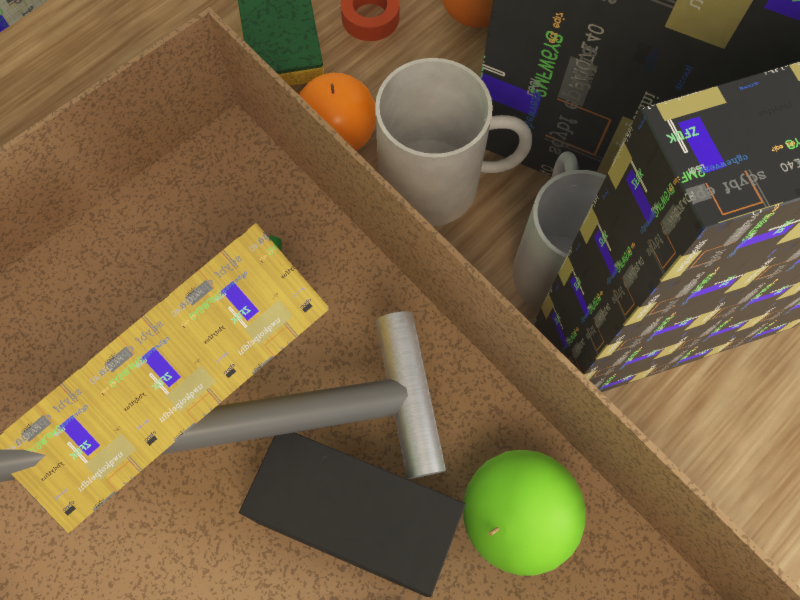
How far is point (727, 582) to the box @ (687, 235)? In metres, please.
0.312
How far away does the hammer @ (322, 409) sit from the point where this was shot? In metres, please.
0.511
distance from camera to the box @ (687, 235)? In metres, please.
0.335
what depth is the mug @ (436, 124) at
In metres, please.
0.674
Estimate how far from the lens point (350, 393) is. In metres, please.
0.520
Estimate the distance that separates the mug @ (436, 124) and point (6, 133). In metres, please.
0.380
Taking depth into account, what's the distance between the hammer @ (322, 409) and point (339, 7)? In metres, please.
0.424
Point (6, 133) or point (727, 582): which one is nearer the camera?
point (727, 582)
